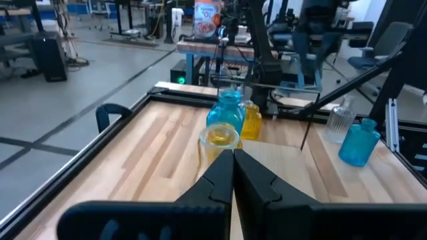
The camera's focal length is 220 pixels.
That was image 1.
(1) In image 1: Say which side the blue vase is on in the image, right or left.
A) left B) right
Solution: B
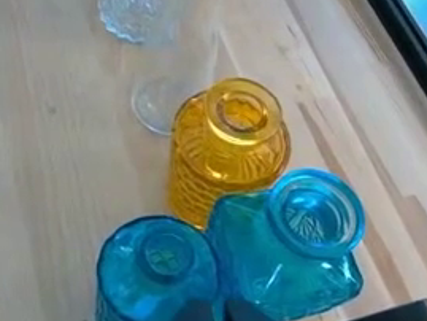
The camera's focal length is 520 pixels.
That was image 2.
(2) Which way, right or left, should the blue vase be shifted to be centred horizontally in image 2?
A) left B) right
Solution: A
